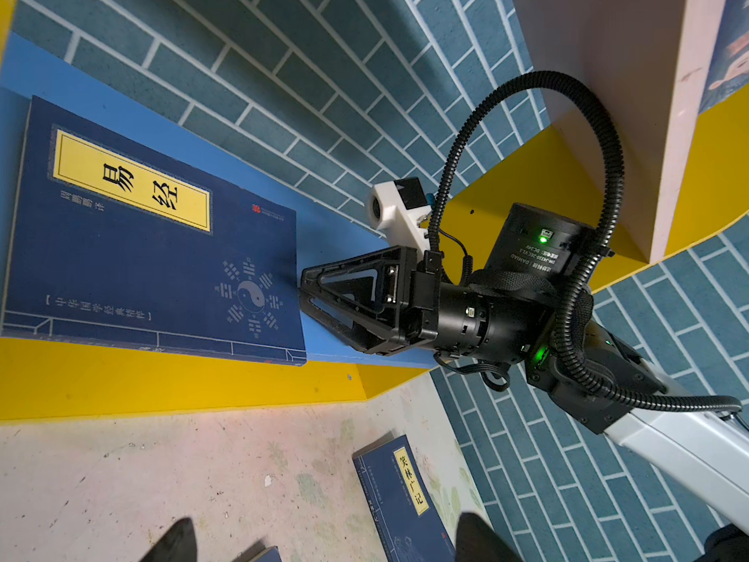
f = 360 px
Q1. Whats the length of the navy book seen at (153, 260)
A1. Roughly 19.0 centimetres at its longest.

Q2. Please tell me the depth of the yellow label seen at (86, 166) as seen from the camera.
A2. Depth: 20.9 centimetres.

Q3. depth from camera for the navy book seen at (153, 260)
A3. The depth is 21.8 centimetres.

